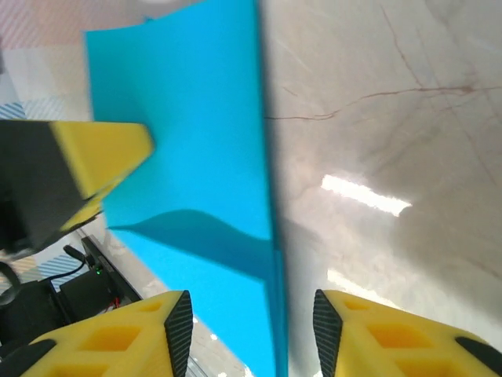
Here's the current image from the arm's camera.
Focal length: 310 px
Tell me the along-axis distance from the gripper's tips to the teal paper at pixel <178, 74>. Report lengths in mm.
Roughly 73 mm.
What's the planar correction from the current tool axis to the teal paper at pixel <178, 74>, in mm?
Go 32 mm to the left and 59 mm up.
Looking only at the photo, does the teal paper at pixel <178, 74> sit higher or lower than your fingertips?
The teal paper at pixel <178, 74> is higher in the photo.
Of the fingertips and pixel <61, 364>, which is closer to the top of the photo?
The fingertips are closer to the top edge than pixel <61, 364>.
